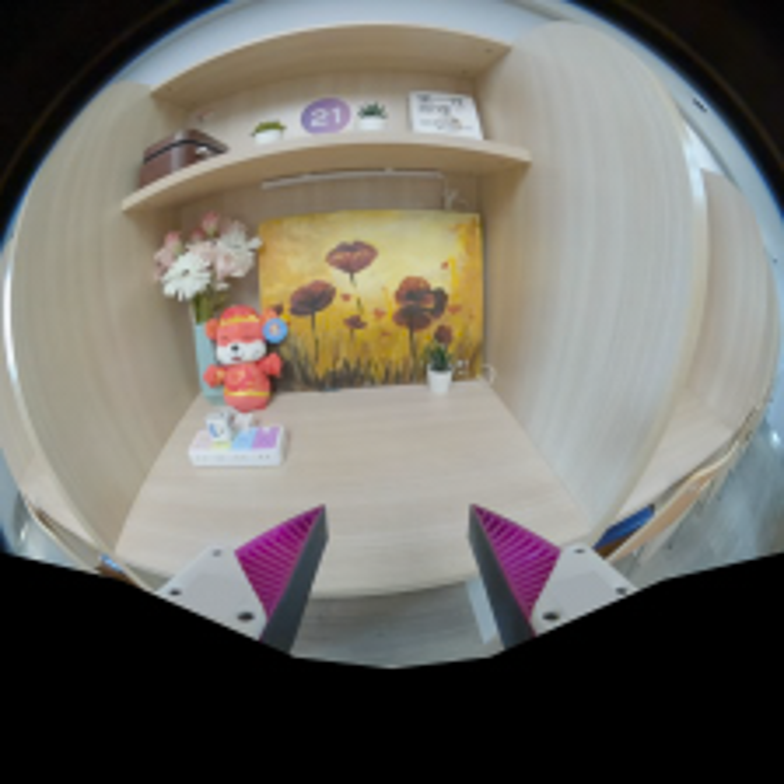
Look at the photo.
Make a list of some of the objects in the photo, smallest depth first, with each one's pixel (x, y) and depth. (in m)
small white figurine: [218, 425], 0.471 m
white pastel box: [260, 446], 0.478 m
flower bouquet: [197, 271], 0.486 m
small white figurine: [243, 421], 0.543 m
light blue vase: [204, 348], 0.582 m
red plush toy: [246, 372], 0.593 m
poppy flower painting: [362, 295], 0.636 m
small potted plant: [439, 365], 0.668 m

